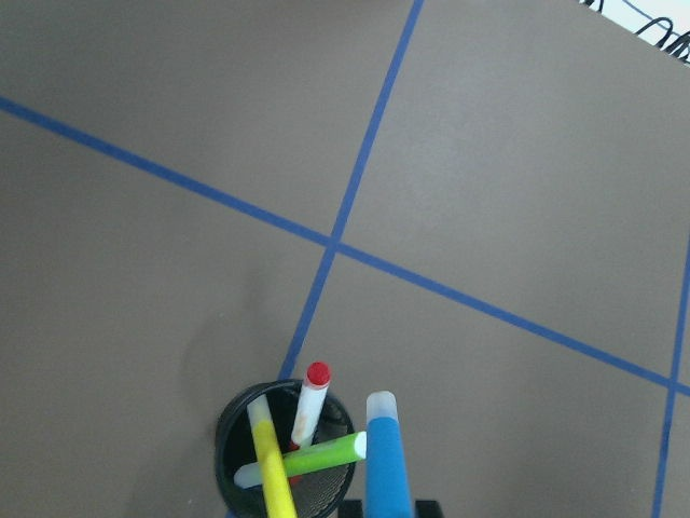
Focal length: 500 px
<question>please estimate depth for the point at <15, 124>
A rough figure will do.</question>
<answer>The distance between the lens and the point at <15, 124> is 42 centimetres.</answer>
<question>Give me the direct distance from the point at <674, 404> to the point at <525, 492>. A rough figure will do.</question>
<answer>The Euclidean distance from the point at <674, 404> to the point at <525, 492> measures 21 centimetres.</answer>
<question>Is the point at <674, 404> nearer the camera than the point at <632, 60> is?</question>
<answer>yes</answer>
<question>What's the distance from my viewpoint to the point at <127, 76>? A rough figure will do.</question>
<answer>In camera coordinates, the point at <127, 76> has a depth of 47 centimetres.</answer>
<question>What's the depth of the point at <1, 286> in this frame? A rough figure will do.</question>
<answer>Seen from the camera, the point at <1, 286> lies at a depth of 39 centimetres.</answer>
